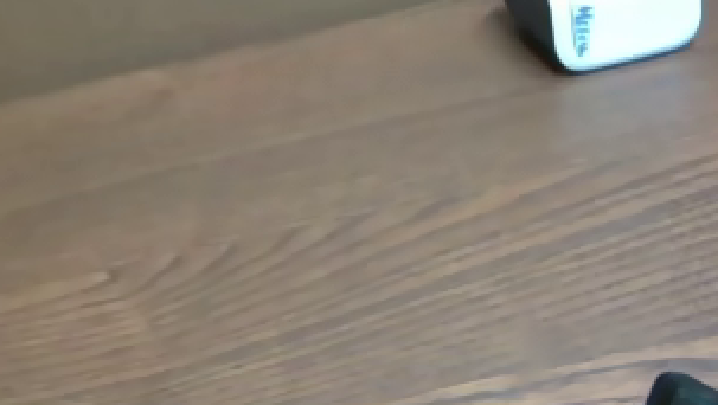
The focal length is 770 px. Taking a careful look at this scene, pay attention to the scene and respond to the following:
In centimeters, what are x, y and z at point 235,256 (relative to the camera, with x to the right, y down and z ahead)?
(-6.4, 2.8, 39.4)

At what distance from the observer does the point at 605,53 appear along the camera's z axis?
489 millimetres

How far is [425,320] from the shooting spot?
0.344 m

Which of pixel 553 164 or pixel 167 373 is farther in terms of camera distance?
pixel 553 164

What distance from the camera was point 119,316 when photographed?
1.203 ft

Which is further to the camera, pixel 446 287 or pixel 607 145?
pixel 607 145

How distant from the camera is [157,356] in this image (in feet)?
1.126

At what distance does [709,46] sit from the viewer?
1.653 ft

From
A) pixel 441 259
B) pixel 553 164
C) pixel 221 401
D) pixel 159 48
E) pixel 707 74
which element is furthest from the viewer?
pixel 159 48

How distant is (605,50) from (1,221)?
382mm

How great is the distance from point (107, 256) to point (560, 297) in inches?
8.94

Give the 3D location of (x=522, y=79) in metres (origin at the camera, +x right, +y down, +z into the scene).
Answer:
(0.100, -0.078, 0.504)

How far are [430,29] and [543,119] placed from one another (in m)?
0.156

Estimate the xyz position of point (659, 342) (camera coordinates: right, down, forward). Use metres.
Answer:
(0.112, 0.052, 0.321)

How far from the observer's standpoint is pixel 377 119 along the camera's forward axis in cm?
48.7

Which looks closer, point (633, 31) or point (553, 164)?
point (553, 164)

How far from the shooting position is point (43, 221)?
44.3cm

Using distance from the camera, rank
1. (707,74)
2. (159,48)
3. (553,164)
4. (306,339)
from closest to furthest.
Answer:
1. (306,339)
2. (553,164)
3. (707,74)
4. (159,48)

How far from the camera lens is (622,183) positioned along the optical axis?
1.329ft

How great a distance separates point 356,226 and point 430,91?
0.463 ft

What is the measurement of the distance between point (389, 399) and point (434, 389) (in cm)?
1.8

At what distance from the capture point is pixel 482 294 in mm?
353

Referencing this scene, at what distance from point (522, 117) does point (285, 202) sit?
0.148m
